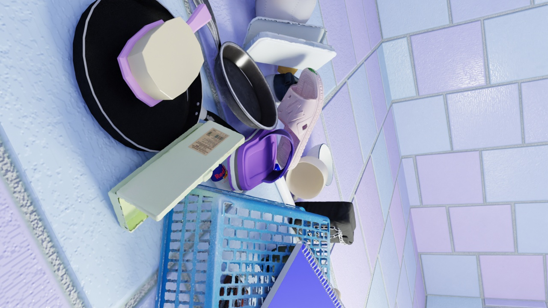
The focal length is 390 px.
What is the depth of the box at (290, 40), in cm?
85.7
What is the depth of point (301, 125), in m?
0.84
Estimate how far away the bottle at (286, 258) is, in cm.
85.9
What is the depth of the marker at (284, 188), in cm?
92.4
